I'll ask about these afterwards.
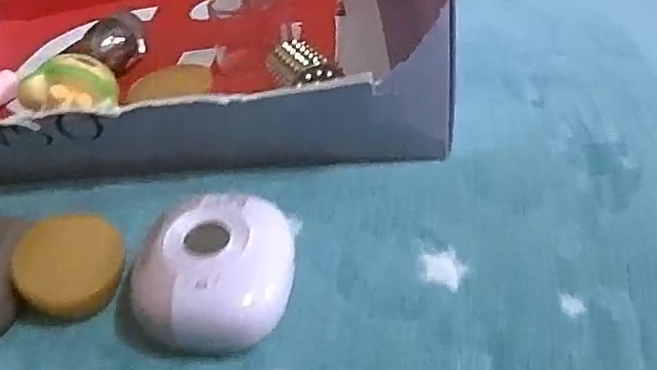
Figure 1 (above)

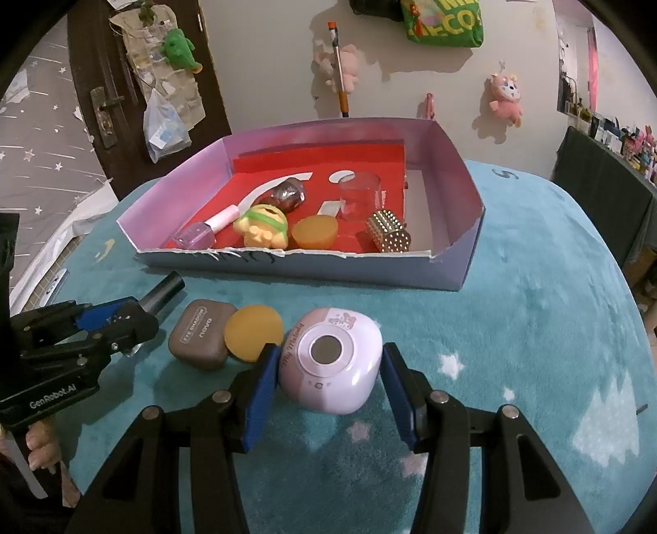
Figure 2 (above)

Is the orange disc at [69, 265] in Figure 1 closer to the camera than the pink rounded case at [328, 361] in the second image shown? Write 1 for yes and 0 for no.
0

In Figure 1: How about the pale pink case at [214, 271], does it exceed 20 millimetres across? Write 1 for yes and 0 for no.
1

